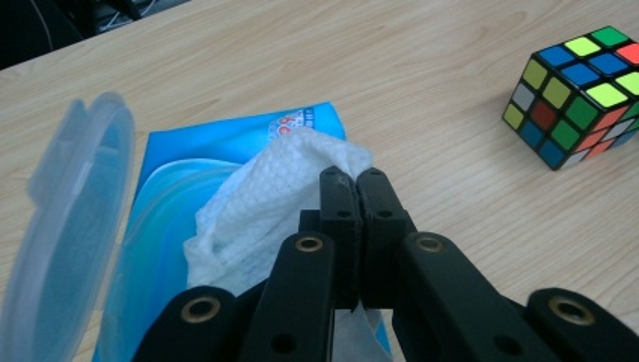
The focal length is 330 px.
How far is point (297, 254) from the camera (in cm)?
6.9
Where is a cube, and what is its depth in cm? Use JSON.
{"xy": [580, 94], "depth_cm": 17.9}
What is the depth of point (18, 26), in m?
1.038
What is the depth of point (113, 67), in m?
0.350
